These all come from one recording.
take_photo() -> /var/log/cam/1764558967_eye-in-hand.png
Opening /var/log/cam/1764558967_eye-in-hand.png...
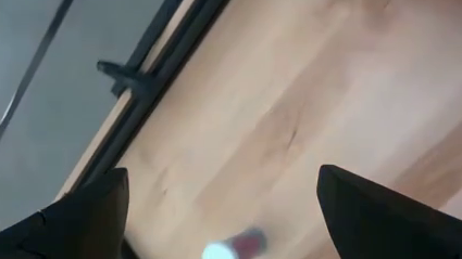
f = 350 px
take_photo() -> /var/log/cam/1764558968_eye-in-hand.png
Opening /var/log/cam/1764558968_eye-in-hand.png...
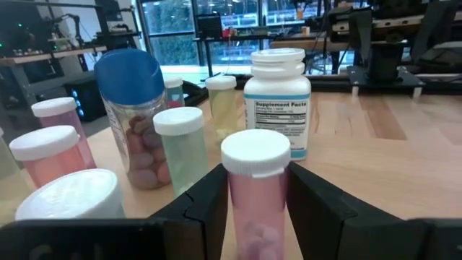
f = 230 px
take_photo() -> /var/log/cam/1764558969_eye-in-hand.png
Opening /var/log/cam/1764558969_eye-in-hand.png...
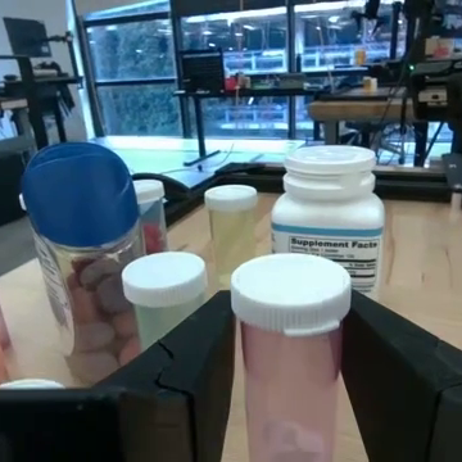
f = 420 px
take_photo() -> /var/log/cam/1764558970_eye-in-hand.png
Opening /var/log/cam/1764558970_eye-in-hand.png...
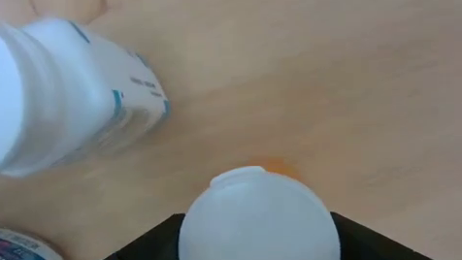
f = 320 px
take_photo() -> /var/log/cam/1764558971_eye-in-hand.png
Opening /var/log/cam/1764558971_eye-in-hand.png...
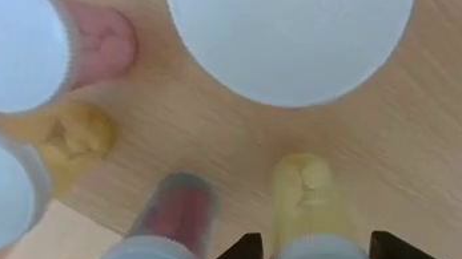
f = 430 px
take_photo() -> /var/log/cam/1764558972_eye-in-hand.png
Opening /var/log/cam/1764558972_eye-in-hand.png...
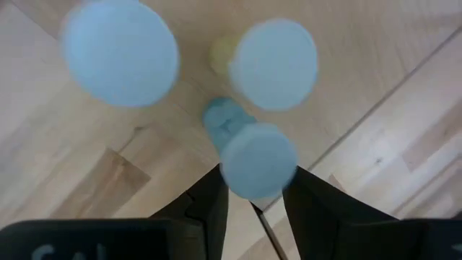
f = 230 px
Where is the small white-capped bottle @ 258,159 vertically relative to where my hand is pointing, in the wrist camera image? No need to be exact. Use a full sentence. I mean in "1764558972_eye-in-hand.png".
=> From the hand camera's perspective, the small white-capped bottle @ 258,159 is offset from the gripper centerline by 2 centimeters up.
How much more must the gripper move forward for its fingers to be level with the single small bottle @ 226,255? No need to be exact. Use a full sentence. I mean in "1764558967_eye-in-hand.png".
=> Moving straight along its axis, the tool tip reaches the level of the single small bottle @ 226,255 after 10 centimeters.
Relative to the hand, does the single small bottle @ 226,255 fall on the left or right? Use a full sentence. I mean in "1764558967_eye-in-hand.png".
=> With respect to the fingers, the single small bottle @ 226,255 is located on the right.
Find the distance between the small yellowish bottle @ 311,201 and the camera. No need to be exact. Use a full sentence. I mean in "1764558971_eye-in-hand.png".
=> The depth at the small yellowish bottle @ 311,201 is 12 centimeters.
